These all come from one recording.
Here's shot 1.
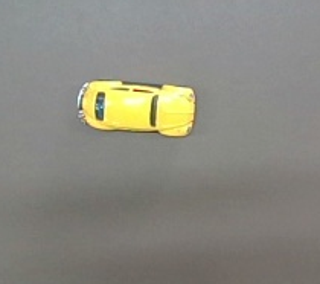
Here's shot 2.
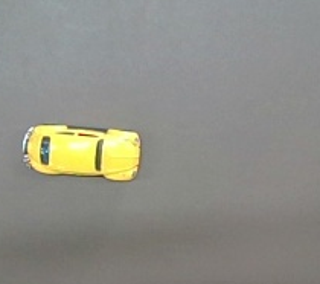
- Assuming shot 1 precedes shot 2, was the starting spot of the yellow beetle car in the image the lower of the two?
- no
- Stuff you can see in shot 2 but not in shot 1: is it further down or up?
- up
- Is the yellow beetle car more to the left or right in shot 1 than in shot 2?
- right
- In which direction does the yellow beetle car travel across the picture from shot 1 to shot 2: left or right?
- left
